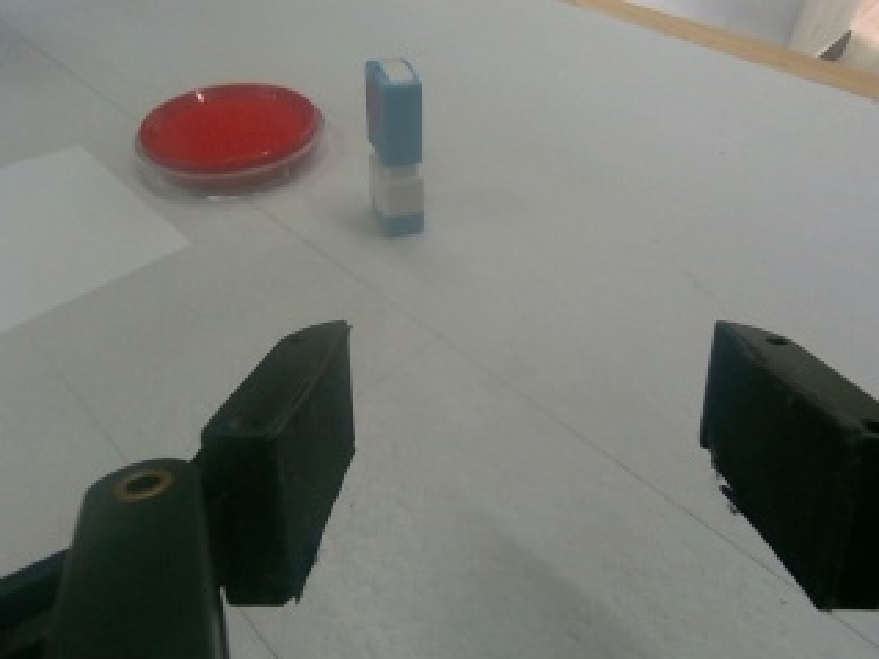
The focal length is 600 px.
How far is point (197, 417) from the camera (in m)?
0.17
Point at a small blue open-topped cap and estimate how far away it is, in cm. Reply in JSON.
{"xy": [392, 81], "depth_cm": 19.2}
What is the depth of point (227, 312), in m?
0.20
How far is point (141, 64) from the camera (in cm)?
33.9
